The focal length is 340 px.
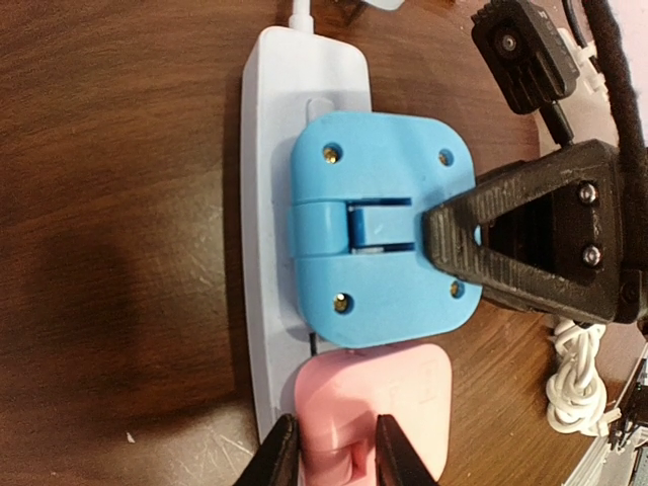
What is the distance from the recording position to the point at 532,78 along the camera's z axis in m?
0.117

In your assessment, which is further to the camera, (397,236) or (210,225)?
(210,225)

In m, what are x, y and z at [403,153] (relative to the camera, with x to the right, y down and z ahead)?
(0.021, -0.029, 0.095)

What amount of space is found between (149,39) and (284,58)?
6.0 centimetres

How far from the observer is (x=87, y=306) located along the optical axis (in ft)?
0.311

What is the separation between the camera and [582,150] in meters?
0.091

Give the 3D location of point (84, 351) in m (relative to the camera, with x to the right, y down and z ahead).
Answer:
(-0.086, 0.034, 0.093)

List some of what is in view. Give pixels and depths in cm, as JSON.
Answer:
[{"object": "pink plug", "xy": [411, 390], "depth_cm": 10.1}, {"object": "blue plug", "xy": [385, 162], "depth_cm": 9.4}, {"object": "white power strip", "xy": [268, 203], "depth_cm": 9.8}]

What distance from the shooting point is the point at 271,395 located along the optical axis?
97 mm

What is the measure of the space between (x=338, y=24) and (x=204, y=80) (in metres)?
0.077

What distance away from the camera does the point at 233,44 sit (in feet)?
0.395

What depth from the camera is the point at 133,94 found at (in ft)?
0.336

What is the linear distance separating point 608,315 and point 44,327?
195mm

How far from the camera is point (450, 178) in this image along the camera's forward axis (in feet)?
0.325

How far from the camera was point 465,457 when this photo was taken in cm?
17.9

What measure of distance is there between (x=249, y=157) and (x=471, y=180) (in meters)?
0.071
